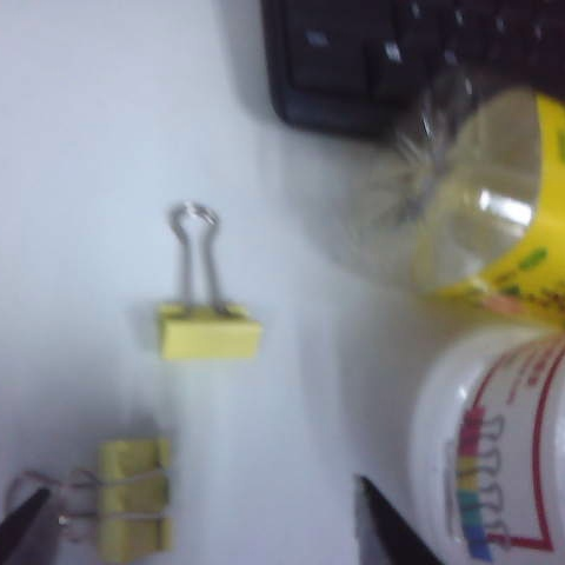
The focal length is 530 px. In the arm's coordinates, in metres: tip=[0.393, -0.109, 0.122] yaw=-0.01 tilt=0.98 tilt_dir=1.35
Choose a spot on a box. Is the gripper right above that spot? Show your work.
Box: at (530, 460)
Where the gripper would land: (165, 507)
Error right in the image ≈ 0.080 m
Error up in the image ≈ 0.012 m
Image right, in the arm's axes = (cos(yaw), sin(yaw)) = (cos(-0.01), sin(-0.01)) = (1.000, -0.010)
Image up, in the arm's axes = (-sin(yaw), cos(yaw)) = (0.010, 1.000)
Move = error right * image right + error up * image up = 0.080 * (1.000, -0.010) + 0.012 * (0.010, 1.000) = (0.080, 0.011) m
Target = tip + move = (0.393, -0.109) + (0.080, 0.011) = (0.473, -0.098) m
Length of the move = sqrt(0.080^2 + 0.011^2) = 0.081 m
Lined up (within 0.02 m)? 0.081 >= 0.02, so no
